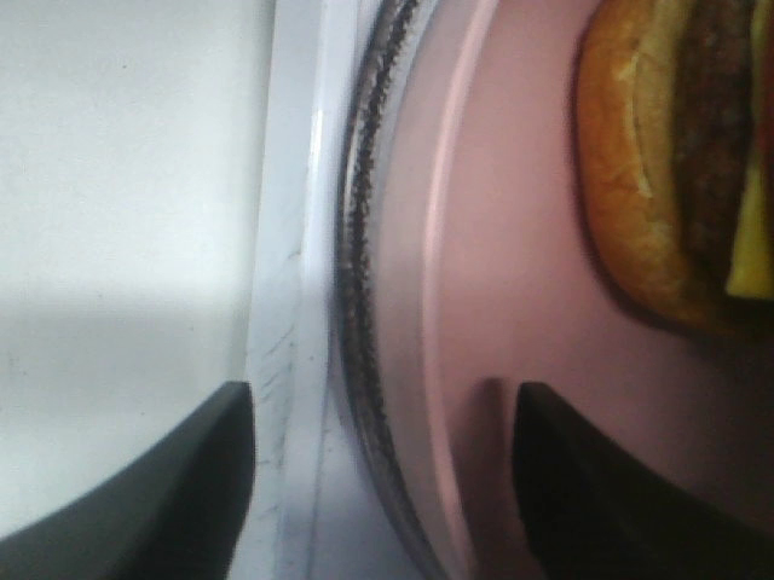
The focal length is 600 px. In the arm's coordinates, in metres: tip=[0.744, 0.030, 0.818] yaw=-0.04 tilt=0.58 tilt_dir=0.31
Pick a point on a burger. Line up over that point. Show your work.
Burger: at (675, 121)
Spot straight below the gripper: (388, 422)
Gap right in the picture: about 0.073 m
Gap up in the picture: about 0.061 m
Picture right, in the arm's axes = (cos(yaw), sin(yaw)) = (cos(-0.04), sin(-0.04)) = (0.999, -0.040)
Picture up, in the arm's axes = (-sin(yaw), cos(yaw)) = (0.040, 0.999)
Move = gap right * picture right + gap up * picture up = 0.073 * (0.999, -0.040) + 0.061 * (0.040, 0.999) = (0.075, 0.058) m
Target = tip + move = (0.744, 0.030) + (0.075, 0.058) = (0.819, 0.088) m
Length of the move = sqrt(0.075^2 + 0.058^2) = 0.095 m
Lined up to begin with (within 0.02 m)? 0.095 >= 0.02, so no
